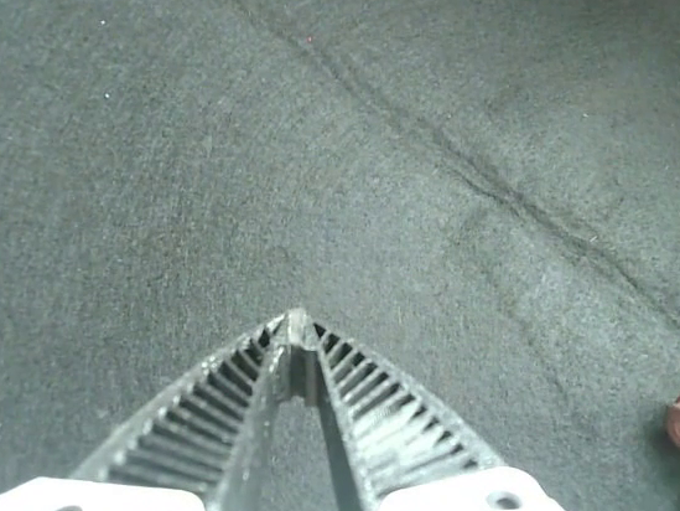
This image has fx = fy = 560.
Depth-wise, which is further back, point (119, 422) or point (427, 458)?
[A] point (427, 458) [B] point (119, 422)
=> B
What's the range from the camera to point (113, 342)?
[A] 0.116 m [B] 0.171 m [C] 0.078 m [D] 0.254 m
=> B
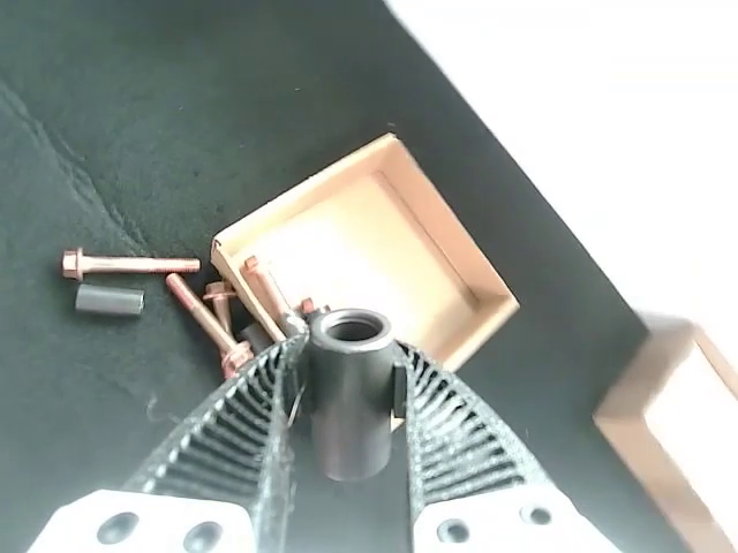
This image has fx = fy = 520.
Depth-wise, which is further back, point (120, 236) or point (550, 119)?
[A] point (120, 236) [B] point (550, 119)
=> B
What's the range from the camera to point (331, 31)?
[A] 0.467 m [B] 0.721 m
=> A
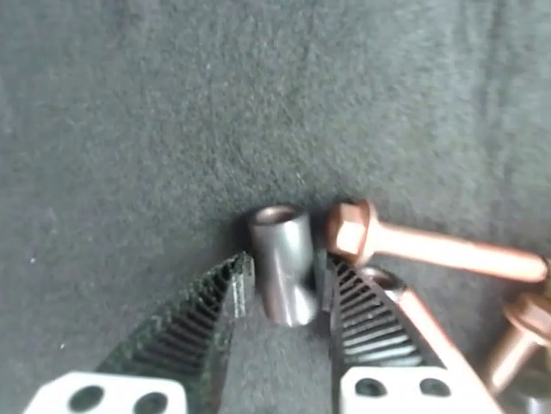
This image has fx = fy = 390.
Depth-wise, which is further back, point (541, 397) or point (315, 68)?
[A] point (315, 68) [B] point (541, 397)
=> B
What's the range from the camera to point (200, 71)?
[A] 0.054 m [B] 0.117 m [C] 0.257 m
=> B
